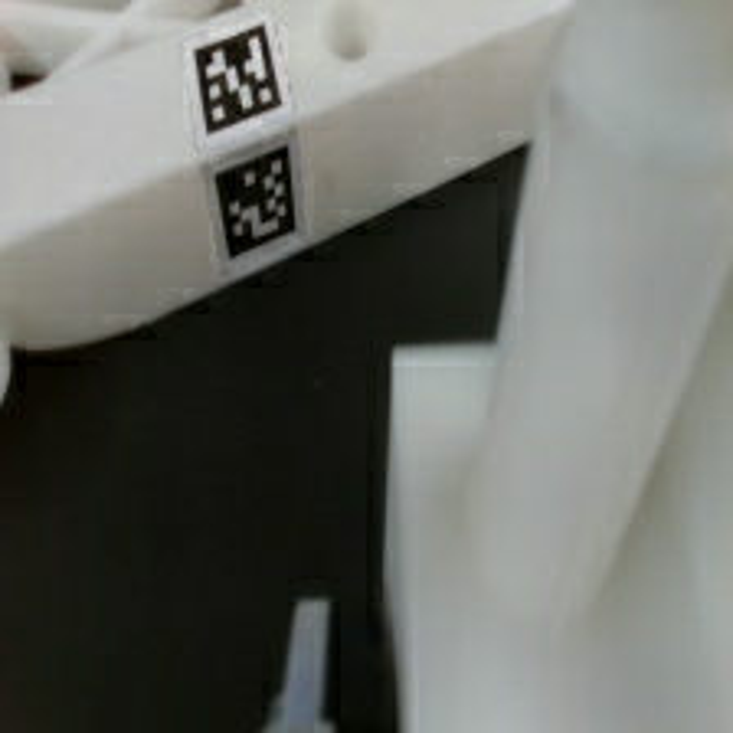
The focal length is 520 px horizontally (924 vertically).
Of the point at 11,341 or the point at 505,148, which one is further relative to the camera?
the point at 505,148

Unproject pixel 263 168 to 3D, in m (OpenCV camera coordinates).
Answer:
(-0.029, -0.029, 0.139)

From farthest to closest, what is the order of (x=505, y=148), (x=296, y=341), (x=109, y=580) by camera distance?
(x=505, y=148) > (x=296, y=341) > (x=109, y=580)

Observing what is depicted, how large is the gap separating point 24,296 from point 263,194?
0.06 meters

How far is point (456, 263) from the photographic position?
158 mm

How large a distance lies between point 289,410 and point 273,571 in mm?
26

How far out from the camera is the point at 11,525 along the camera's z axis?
130mm

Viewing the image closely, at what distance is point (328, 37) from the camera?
0.15 metres

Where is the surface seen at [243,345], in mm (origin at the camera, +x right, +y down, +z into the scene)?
(-37, -2, 148)

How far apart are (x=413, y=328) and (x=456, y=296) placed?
0.58 inches

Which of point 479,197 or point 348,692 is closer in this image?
point 348,692

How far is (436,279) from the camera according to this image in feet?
0.51

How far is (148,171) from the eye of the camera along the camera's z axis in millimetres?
129

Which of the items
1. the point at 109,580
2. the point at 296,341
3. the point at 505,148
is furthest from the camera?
the point at 505,148

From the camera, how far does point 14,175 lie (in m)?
0.13

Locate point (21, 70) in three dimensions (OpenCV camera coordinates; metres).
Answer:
(-0.115, -0.054, 0.170)

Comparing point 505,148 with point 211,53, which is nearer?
point 211,53

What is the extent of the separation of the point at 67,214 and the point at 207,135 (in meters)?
0.04

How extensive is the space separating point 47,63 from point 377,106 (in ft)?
0.37

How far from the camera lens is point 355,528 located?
0.13 m

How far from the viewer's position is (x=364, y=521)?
13.2 cm

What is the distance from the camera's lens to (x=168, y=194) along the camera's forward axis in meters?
0.13
